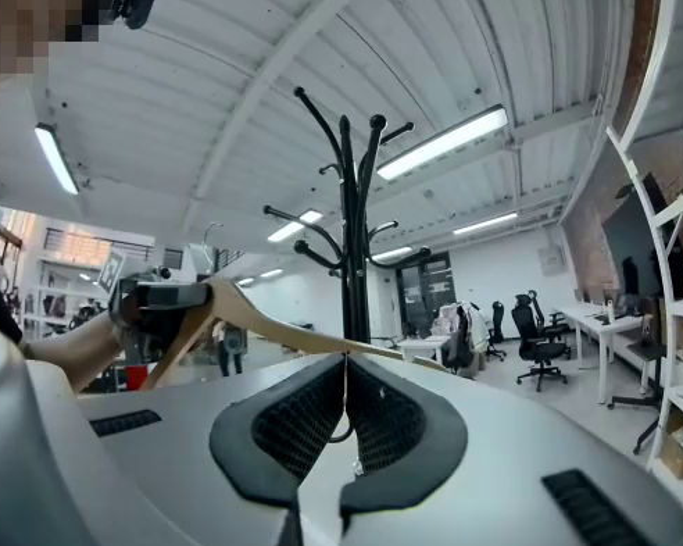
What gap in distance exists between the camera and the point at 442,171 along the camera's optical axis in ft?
7.107

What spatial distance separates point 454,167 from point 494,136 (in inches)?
22.79

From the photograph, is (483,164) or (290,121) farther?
(483,164)

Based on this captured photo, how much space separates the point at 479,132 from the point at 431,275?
387.8 centimetres

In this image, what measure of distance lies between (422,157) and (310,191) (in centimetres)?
165.2

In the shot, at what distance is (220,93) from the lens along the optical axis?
117.9 centimetres

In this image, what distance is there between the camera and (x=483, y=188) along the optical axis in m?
2.819

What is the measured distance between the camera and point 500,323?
10.881 ft

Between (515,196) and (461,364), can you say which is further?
(515,196)

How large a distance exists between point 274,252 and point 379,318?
276.0cm

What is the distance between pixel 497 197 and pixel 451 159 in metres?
1.858

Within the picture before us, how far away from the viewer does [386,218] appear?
3887 mm

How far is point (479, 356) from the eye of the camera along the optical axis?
3.095 meters

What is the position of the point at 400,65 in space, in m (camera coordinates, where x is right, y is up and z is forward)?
(0.436, 1.500, 1.077)

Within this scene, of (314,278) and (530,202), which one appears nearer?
(530,202)

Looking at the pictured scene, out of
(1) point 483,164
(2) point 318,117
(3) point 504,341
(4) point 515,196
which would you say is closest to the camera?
(2) point 318,117

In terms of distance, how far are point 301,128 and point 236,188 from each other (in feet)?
4.500

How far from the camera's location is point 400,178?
2568 millimetres

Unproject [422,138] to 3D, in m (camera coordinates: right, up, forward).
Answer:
(0.857, 1.396, 1.842)

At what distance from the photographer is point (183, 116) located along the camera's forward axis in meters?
1.298

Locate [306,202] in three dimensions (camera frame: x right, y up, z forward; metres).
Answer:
(-0.546, 1.082, 3.061)

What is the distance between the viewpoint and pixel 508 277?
3970 mm

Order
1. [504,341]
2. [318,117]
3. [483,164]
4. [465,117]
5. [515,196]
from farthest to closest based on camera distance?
[504,341] → [515,196] → [483,164] → [465,117] → [318,117]
